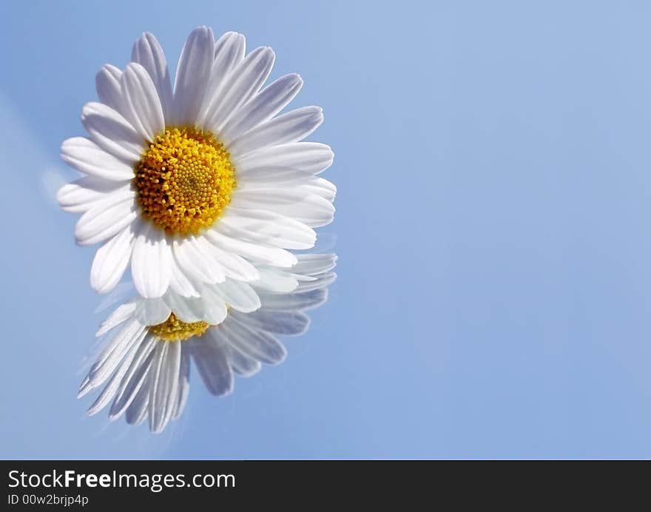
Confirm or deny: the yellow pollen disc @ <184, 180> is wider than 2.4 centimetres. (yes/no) No.
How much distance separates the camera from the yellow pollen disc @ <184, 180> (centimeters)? About 17.9 centimetres.
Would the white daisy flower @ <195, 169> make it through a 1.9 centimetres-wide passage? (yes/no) No.
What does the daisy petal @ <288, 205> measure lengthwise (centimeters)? About 1.5 centimetres.
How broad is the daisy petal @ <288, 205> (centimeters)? About 0.4 centimetres.
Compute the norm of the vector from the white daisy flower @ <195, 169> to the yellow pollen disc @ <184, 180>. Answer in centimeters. About 0.3 centimetres.
